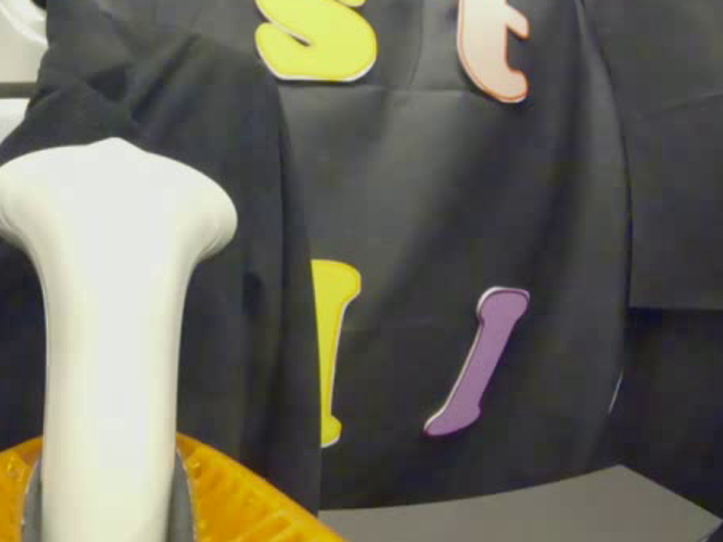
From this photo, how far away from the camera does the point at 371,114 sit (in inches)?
29.21

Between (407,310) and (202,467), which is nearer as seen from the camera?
(202,467)

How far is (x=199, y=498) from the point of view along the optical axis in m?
0.104

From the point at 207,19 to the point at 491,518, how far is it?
2.777 feet

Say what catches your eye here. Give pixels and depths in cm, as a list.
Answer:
- garment steamer [107,355]: 11.0 cm

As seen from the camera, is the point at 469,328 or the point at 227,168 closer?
the point at 227,168

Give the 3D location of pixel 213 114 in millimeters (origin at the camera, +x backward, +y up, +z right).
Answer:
(-272, 102, -80)

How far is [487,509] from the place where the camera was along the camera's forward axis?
55.6 cm

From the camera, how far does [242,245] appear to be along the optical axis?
27.7 cm

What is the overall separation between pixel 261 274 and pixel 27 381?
0.471 feet

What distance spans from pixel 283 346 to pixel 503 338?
678mm

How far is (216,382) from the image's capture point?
265 mm

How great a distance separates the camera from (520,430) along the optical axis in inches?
37.70

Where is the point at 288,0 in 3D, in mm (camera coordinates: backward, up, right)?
(-690, 465, -69)

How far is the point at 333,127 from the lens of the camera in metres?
0.719

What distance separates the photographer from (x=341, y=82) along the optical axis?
723 mm

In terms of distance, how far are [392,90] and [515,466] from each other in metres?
0.837

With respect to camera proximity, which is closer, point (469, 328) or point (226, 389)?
point (226, 389)
